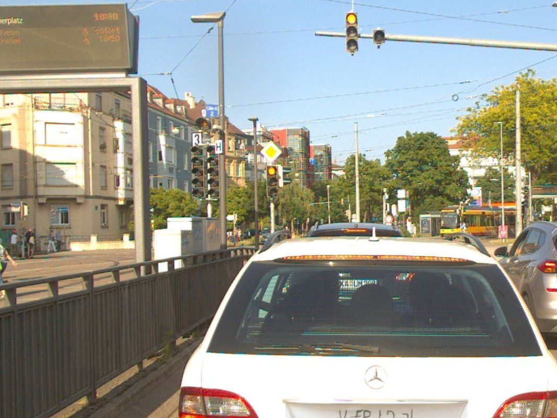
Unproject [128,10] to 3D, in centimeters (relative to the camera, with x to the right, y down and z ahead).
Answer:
(-145, -185, 863)

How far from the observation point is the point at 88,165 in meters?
78.2

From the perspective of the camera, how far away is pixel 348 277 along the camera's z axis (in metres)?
3.56

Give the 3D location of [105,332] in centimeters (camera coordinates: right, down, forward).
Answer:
(-134, 92, 681)

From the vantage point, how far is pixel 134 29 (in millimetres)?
8879

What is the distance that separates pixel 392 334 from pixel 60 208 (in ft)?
237

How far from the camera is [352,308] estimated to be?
11.3 ft

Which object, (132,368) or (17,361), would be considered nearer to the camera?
(17,361)

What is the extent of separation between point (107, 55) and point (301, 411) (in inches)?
241

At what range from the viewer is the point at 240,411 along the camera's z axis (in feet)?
11.0

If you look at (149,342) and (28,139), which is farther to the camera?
(28,139)

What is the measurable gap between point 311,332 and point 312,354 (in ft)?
0.31

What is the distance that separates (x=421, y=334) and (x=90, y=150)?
7707cm

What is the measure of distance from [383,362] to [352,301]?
0.86 ft

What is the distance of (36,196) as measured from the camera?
76.3 metres

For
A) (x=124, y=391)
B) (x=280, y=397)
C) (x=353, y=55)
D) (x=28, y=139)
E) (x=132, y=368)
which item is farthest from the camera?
(x=28, y=139)

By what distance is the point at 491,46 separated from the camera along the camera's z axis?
1889 centimetres

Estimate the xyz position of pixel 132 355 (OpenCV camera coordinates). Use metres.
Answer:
(-1.26, 1.21, 7.55)

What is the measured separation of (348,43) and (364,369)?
16.2 m

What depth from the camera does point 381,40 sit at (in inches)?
744

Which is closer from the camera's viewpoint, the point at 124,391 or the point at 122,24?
the point at 124,391

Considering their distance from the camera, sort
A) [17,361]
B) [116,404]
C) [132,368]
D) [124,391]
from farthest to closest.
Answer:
[132,368]
[124,391]
[116,404]
[17,361]

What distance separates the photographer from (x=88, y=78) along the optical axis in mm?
8776
